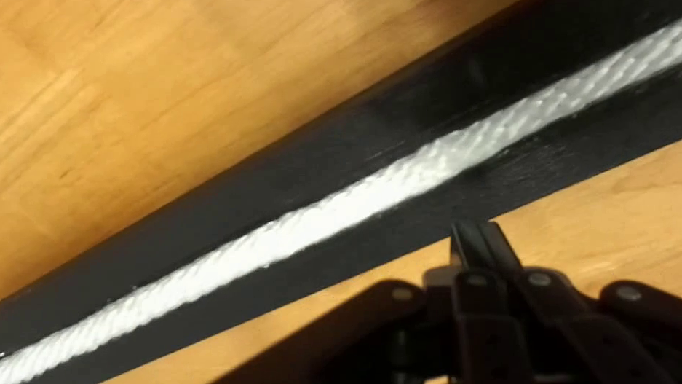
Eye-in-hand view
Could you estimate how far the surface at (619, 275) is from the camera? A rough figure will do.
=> Estimated at 28 cm.
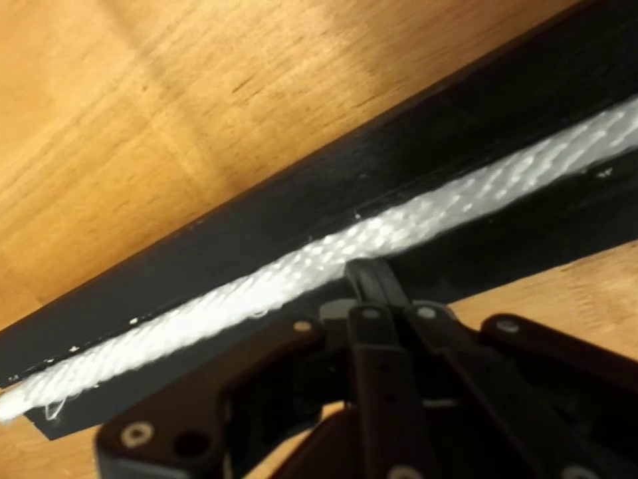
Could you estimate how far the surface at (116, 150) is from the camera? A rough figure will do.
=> Estimated at 24 cm.
